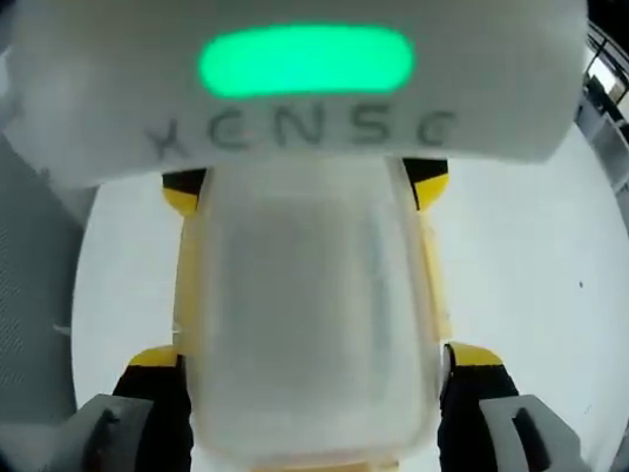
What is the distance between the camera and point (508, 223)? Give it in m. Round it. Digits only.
0.21

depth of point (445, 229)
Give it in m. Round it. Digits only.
0.20

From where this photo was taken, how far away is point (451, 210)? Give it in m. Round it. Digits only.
0.21

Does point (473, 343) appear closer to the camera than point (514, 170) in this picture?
yep

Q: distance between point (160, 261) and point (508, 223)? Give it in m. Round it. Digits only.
0.33

